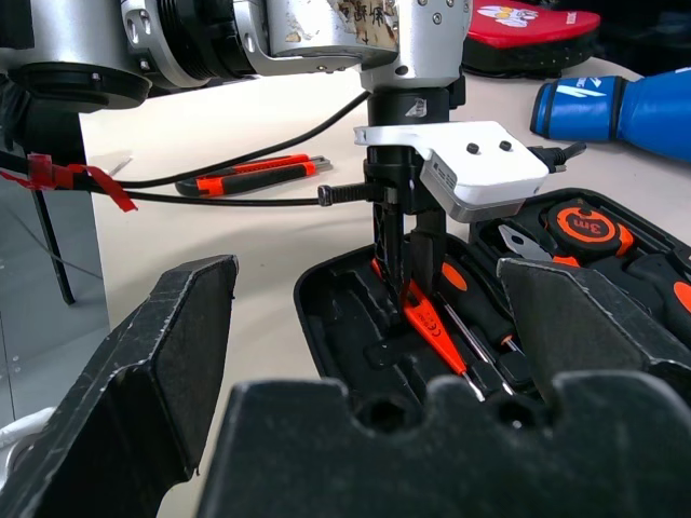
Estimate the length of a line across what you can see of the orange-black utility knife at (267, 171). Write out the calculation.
Real size ≈ 14.7 cm
Opposite edges: (180, 194), (323, 158)
Size in pixels = √((323 − 180)² + (194 − 158)²) = 147 px
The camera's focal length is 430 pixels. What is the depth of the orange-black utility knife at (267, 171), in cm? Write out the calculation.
Depth = focal length × real size ÷ size in pixels = 430 × 14.7 ÷ 147 = 43.0 cm
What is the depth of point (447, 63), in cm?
21.1
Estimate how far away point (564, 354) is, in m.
0.076
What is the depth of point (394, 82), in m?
0.211
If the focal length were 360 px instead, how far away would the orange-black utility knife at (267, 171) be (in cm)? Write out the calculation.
Depth = focal length × real size ÷ size in pixels = 360 × 14.7 ÷ 147 = 36.0 cm
